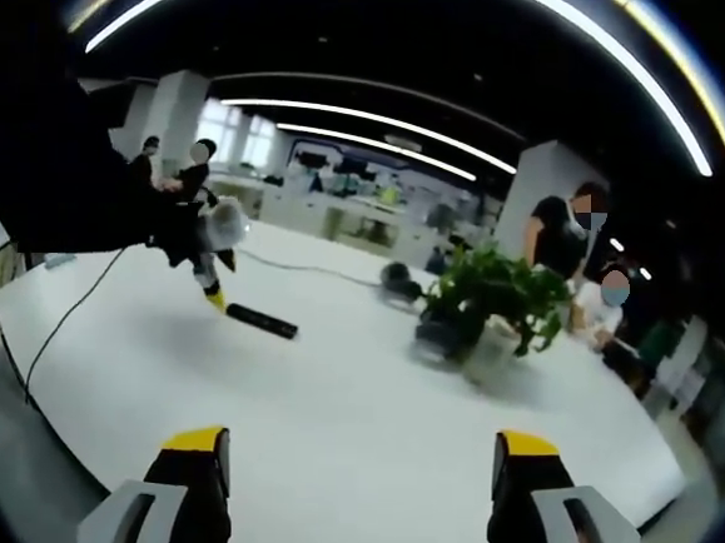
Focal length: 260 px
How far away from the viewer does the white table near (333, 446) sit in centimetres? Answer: 27.2 cm.
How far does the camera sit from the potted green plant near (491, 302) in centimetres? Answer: 50.7 cm.
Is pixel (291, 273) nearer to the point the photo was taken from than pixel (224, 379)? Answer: No.
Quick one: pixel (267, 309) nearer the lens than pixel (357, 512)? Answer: No.
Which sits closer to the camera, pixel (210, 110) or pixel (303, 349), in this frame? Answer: Pixel (303, 349).
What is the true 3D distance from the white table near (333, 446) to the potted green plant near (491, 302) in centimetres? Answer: 41.6 cm.
